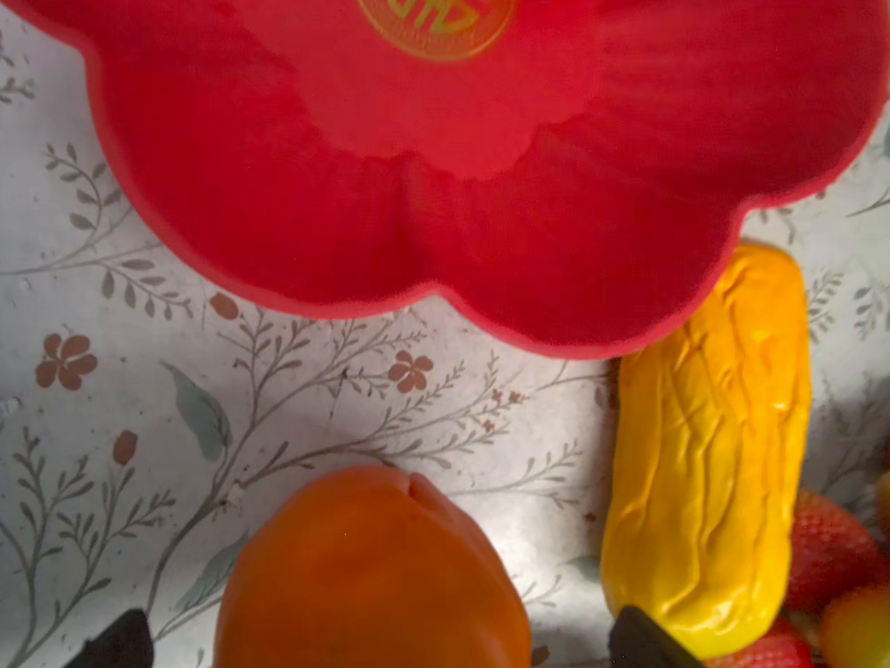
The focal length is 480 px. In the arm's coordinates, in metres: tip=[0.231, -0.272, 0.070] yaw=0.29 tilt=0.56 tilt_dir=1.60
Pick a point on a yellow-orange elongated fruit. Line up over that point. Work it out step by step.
Yellow-orange elongated fruit: at (707, 453)
Where the gripper would land: (375, 638)
Offset right in the image ≈ 0.098 m
Offset up in the image ≈ 0.029 m
Image right, in the arm's axes = (cos(yaw), sin(yaw)) = (cos(0.29), sin(0.29)) = (0.958, 0.286)
Image up, in the arm's axes = (-sin(yaw), cos(yaw)) = (-0.286, 0.958)
Move = offset right × image right + offset up × image up = 0.098 × (0.958, 0.286) + 0.029 × (-0.286, 0.958) = (0.086, 0.056) m
New position = tip + move = (0.231, -0.272) + (0.086, 0.056) = (0.317, -0.216) m
Distance to move = √(0.086² + 0.056²) = 0.103 m
Lined up before the move (within 0.02 m)? 0.103 ≥ 0.02, so no
